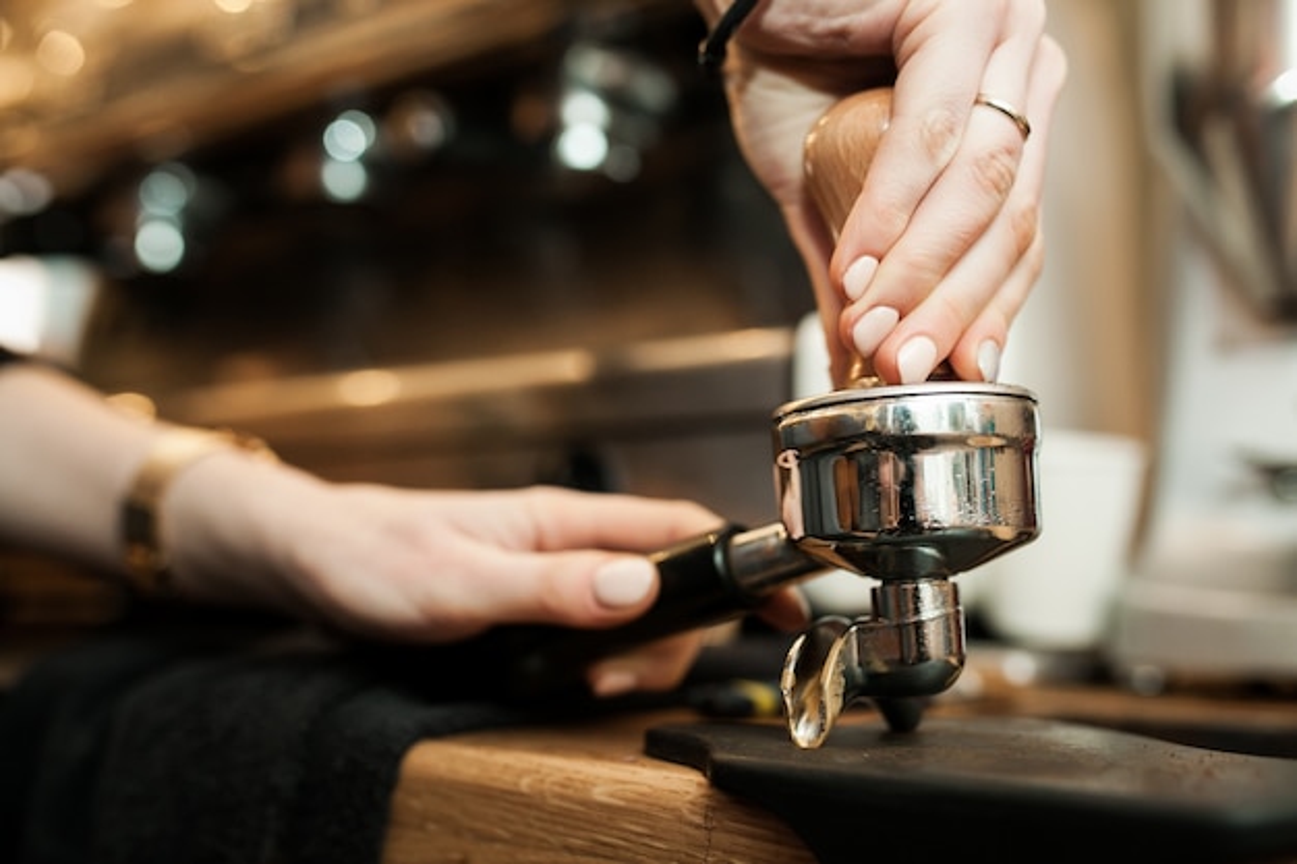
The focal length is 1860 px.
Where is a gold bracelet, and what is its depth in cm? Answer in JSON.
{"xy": [154, 490], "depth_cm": 67.1}
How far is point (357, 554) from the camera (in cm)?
59.5
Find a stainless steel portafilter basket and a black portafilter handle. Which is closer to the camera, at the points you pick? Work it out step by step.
Stainless steel portafilter basket: at (900, 531), depth ~ 42.4 cm
Black portafilter handle: at (676, 608), depth ~ 52.3 cm
Comparison: 42.4 < 52.3
Closer to the camera: stainless steel portafilter basket
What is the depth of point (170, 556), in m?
0.675
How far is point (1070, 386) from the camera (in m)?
0.850
